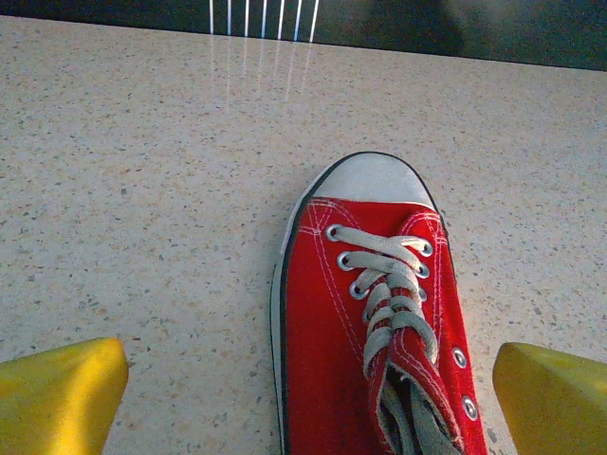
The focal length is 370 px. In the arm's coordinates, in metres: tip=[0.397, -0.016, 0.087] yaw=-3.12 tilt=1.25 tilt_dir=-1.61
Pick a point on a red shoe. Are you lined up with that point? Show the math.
Red shoe: at (374, 369)
Where the gripper would land if it went straight down: (285, 420)
Gap right in the picture ~ 0.025 m
Gap up in the picture ~ 0.009 m
Picture right, in the arm's axes = (cos(yaw), sin(yaw)) = (cos(-3.12), sin(-3.12)) = (-1.000, -0.022)
Picture up, in the arm's axes = (-sin(yaw), cos(yaw)) = (0.022, -1.000)
Move = gap right * picture right + gap up * picture up = 0.025 * (-1.000, -0.022) + 0.009 * (0.022, -1.000) = (-0.025, -0.010) m
Target = tip + move = (0.397, -0.016) + (-0.025, -0.010) = (0.372, -0.026) m
Length of the move = sqrt((-0.025)**2 + (-0.010)**2) = 0.027 m
Lined up (within 0.02 m)? 0.027 >= 0.02, so no
